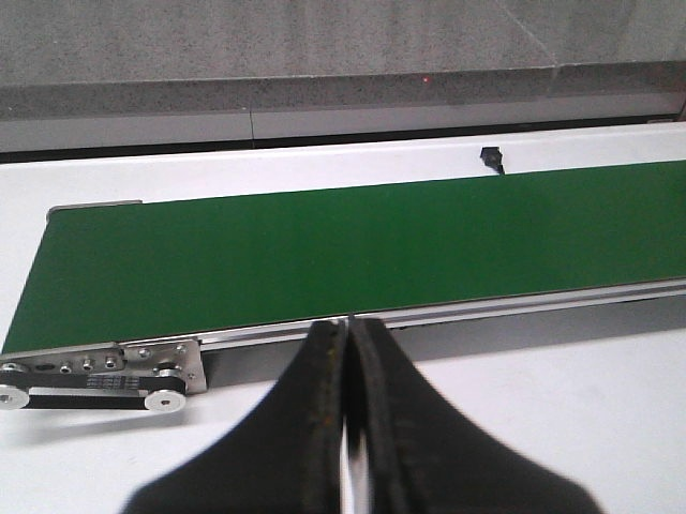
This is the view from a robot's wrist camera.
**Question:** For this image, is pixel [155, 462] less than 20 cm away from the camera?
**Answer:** No

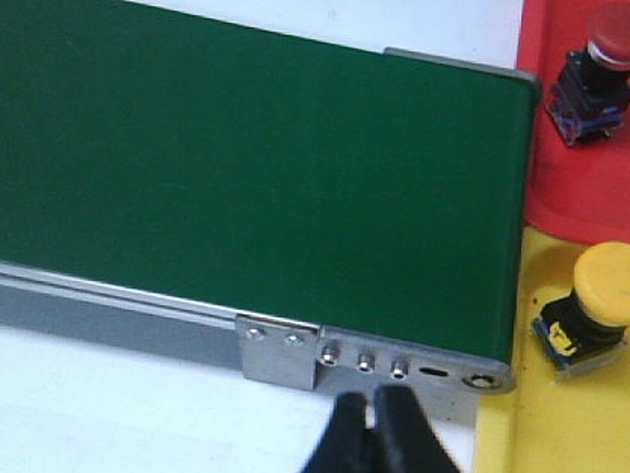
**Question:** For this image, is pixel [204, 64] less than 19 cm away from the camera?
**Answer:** No

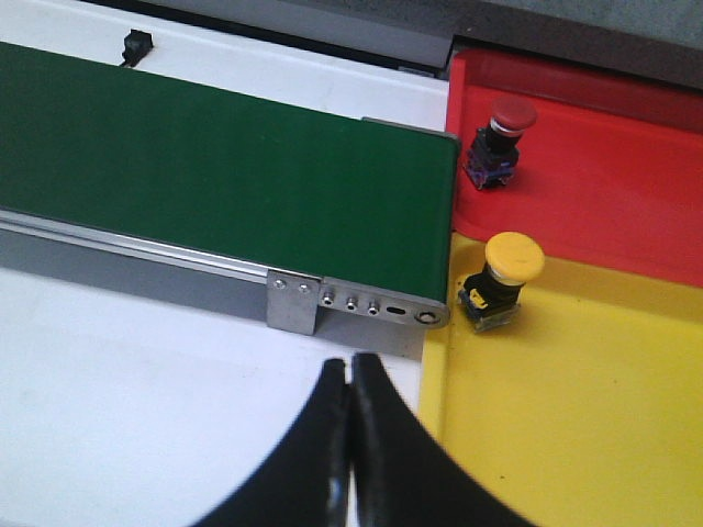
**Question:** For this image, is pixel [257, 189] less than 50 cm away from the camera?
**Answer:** Yes

